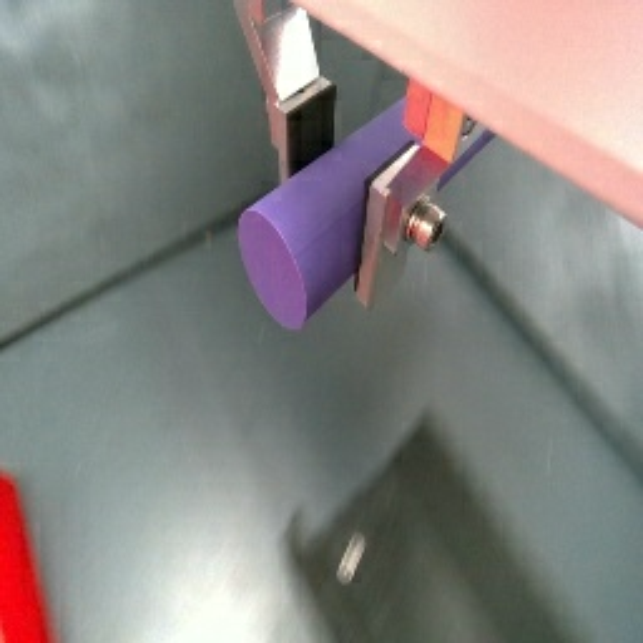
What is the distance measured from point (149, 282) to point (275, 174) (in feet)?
0.429

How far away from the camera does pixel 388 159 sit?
13.5 centimetres

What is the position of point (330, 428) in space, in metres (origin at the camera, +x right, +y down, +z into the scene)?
(0.011, 0.055, 0.276)

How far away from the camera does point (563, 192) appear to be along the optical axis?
0.977 feet

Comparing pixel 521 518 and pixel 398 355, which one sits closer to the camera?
pixel 521 518

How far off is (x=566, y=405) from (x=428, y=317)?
0.111 metres

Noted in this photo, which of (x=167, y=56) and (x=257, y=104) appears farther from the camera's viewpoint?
(x=257, y=104)

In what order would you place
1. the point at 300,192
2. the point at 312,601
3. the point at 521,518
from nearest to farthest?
1. the point at 300,192
2. the point at 312,601
3. the point at 521,518

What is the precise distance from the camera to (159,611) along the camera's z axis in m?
0.224

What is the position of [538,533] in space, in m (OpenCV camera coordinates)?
(0.145, 0.101, 0.251)

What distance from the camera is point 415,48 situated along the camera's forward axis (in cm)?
6.2

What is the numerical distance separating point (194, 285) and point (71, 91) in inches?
5.29

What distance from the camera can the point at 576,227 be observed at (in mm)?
292

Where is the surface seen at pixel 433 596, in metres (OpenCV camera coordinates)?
(0.069, 0.119, 0.227)

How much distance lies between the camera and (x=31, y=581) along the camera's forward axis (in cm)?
22.0

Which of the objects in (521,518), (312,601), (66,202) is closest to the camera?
(312,601)

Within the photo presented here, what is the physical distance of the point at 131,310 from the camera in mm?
309

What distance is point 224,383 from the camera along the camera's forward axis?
286mm

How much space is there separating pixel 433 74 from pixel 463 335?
0.897ft

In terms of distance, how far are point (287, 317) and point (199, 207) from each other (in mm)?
233

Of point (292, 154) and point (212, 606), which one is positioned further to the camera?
point (212, 606)

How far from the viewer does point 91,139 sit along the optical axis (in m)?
0.291

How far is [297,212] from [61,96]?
259 millimetres
